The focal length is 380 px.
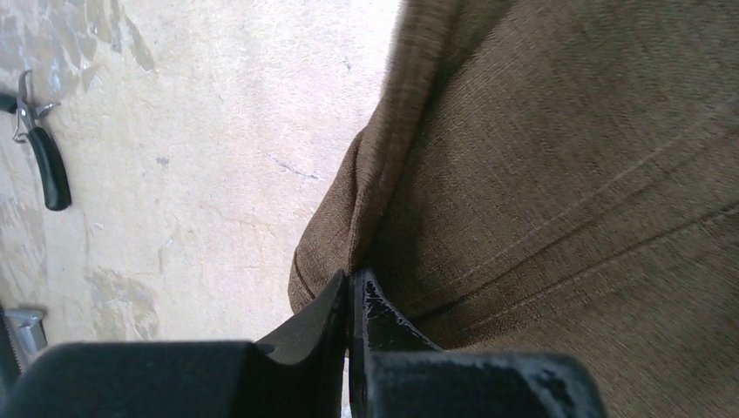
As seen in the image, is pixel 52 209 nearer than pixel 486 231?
No

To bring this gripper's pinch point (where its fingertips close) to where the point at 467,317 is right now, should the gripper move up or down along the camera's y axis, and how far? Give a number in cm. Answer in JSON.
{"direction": "down", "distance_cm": 2.0}

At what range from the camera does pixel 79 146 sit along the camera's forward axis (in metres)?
0.258

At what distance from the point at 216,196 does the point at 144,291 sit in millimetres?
110

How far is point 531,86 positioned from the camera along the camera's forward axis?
0.435 feet

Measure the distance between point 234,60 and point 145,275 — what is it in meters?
0.167

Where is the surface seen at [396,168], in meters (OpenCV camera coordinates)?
(0.009, -0.018, 0.155)

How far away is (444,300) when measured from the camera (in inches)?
6.35

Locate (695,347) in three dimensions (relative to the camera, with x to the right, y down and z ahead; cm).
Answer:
(11.5, 4.8, 13.2)

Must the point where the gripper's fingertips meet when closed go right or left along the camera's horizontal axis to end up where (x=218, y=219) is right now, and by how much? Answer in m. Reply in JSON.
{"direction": "left", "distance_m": 0.085}

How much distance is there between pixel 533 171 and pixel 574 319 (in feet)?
0.196

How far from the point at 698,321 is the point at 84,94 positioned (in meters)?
0.345

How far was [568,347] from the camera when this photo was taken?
14.6cm

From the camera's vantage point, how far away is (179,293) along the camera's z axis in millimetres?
250

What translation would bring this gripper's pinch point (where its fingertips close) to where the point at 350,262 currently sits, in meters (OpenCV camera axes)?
(-0.003, -0.004, 0.011)

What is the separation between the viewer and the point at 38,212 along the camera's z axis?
298 millimetres

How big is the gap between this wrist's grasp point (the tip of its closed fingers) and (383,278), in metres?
0.021

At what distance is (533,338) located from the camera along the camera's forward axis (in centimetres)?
15.1

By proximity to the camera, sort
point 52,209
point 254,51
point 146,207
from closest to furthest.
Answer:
point 254,51 → point 146,207 → point 52,209

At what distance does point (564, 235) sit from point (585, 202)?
0.014m

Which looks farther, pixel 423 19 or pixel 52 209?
pixel 52 209

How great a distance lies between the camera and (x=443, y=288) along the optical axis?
160mm

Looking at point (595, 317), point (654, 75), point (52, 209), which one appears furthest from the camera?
point (52, 209)

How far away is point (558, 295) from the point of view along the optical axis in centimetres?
14.5

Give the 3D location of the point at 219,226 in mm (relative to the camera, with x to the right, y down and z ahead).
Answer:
(-92, 8, 221)
